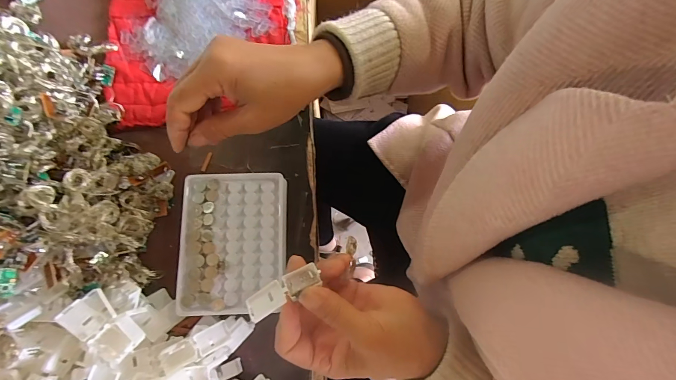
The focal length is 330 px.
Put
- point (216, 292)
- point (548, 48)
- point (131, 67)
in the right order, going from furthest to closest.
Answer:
1. point (131, 67)
2. point (216, 292)
3. point (548, 48)

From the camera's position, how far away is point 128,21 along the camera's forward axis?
380 millimetres

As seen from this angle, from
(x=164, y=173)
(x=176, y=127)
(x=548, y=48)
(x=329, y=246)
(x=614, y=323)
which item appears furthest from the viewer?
(x=329, y=246)

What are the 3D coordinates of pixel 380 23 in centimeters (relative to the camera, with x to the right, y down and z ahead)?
(3.7, -14.2, 28.2)

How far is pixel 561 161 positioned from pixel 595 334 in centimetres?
9.0

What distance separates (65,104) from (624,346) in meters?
0.45

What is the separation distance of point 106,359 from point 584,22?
1.264ft

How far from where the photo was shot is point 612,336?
0.529 feet

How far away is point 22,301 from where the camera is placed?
0.858ft

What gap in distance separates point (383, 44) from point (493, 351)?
24.7 centimetres

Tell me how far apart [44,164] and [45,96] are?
0.07 metres

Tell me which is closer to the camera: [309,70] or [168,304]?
[309,70]

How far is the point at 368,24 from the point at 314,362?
27.3 cm

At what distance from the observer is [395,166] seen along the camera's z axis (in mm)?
474

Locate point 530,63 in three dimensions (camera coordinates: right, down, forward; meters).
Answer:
(0.123, -0.081, 0.212)

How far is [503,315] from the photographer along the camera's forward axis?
0.703 ft

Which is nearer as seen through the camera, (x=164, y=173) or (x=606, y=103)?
(x=606, y=103)

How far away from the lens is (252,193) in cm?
32.3

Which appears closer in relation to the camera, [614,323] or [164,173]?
[614,323]

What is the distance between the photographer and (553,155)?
0.594 feet

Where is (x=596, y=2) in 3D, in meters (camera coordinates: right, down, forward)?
(0.142, -0.103, 0.181)

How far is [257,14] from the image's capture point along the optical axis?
387 mm

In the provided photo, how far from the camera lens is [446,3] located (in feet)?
0.96
